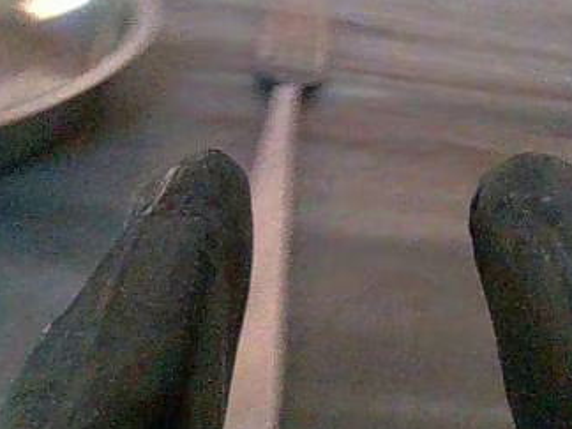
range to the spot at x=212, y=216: 0.08 metres
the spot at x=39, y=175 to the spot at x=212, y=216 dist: 0.11 metres
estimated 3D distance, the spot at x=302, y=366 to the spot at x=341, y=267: 0.03 metres
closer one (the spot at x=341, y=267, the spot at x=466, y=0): The spot at x=341, y=267
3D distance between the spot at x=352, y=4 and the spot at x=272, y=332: 0.18 metres
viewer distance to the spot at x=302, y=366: 0.14 metres
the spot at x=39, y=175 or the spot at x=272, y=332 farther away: The spot at x=39, y=175
